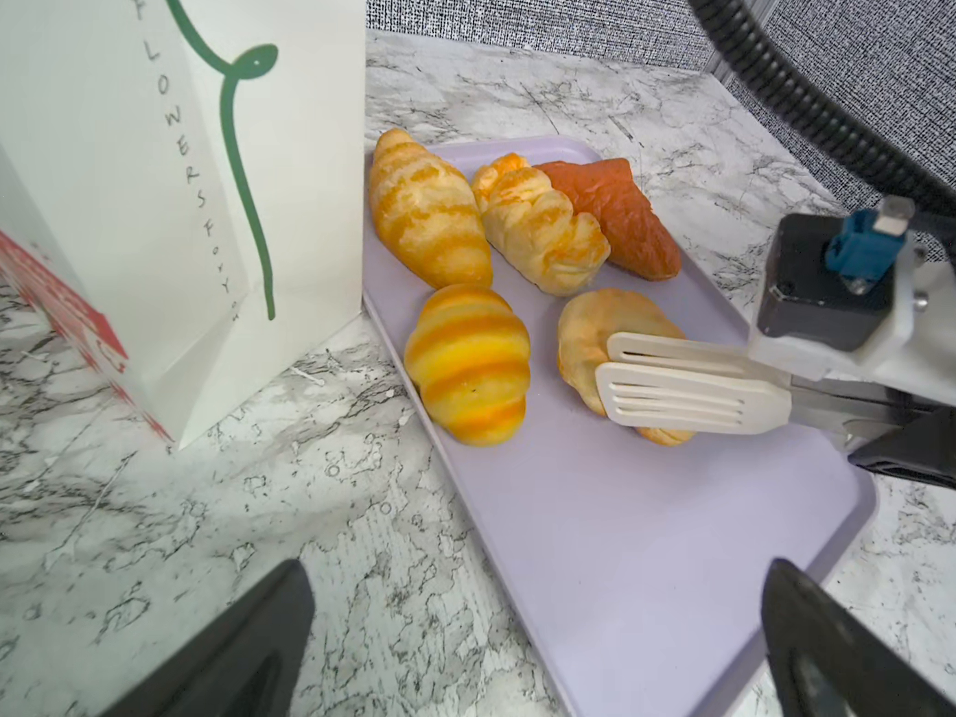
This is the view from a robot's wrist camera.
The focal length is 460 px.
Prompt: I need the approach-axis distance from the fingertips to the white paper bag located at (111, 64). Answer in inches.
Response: About 2.7 in along the axis.

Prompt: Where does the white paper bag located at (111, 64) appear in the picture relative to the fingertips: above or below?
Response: In the picture, the white paper bag located at (111, 64) is above the fingertips.

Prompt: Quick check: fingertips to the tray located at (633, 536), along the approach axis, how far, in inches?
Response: 4.5 in forward.

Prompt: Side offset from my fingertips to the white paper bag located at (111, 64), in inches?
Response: Just about 4.0 in left.

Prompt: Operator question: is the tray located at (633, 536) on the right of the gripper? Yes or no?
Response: Yes.

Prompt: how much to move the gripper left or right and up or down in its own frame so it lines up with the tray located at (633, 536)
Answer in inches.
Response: It's 2.2 in right and 4.8 in down.

